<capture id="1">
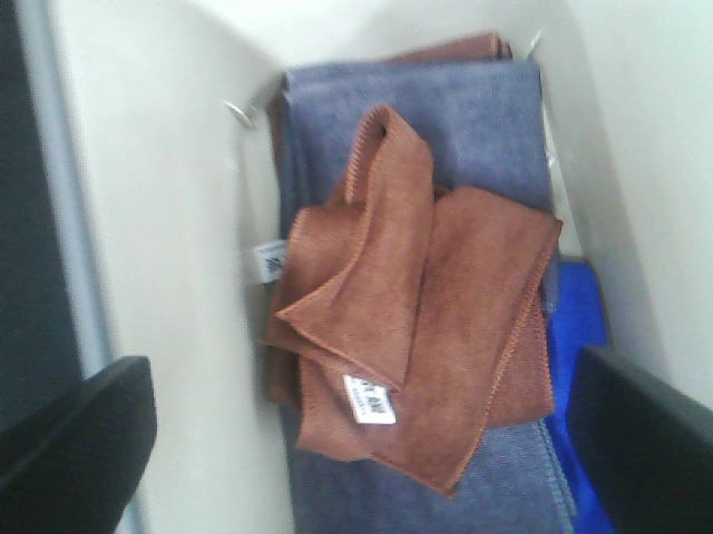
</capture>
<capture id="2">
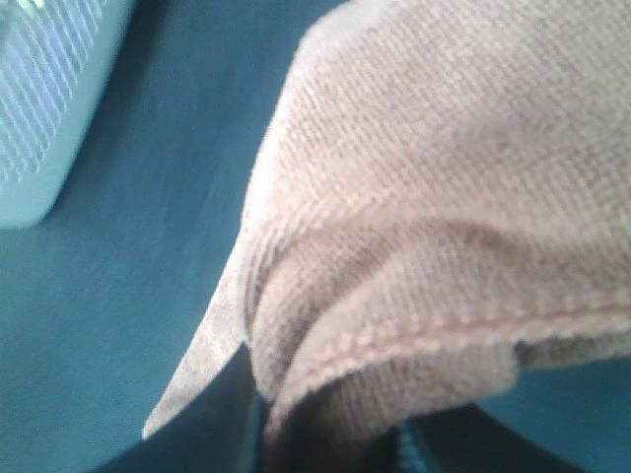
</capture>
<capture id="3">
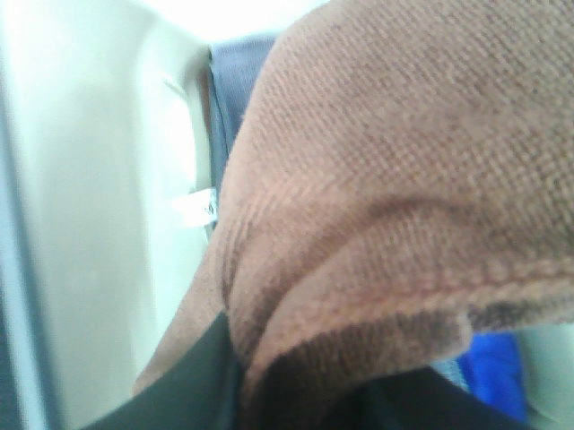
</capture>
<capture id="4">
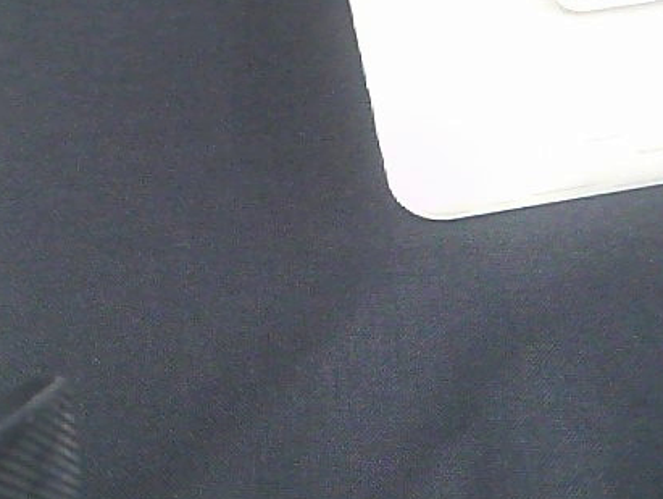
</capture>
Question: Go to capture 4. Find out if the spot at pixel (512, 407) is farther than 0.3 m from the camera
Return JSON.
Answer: {"value": true}

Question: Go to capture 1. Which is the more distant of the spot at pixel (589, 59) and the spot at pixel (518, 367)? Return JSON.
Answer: {"value": "spot at pixel (589, 59)"}

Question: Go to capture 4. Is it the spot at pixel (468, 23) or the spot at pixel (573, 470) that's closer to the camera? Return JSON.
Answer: {"value": "spot at pixel (468, 23)"}

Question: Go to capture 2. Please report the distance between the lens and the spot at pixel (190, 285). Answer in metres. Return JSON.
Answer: {"value_m": 0.367}

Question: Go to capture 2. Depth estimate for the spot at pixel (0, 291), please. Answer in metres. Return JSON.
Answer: {"value_m": 0.453}

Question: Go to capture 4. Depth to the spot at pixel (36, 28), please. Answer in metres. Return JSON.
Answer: {"value_m": 0.568}

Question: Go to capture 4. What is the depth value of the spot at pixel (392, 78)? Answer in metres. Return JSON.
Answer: {"value_m": 0.356}

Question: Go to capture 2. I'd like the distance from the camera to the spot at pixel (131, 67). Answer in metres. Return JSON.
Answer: {"value_m": 0.397}

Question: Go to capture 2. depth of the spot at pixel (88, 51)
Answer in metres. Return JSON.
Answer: {"value_m": 0.372}

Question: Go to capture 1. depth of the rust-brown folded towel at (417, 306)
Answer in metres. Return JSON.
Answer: {"value_m": 0.321}

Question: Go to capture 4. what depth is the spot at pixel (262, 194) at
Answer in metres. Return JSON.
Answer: {"value_m": 0.481}

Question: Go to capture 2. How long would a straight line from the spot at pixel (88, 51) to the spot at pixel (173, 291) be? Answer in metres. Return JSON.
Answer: {"value_m": 0.190}

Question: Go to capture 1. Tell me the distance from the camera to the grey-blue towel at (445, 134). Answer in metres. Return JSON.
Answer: {"value_m": 0.356}

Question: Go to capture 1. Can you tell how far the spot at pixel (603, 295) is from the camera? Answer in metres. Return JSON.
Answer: {"value_m": 0.371}

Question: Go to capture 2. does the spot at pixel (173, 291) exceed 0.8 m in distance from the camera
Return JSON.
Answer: {"value": false}

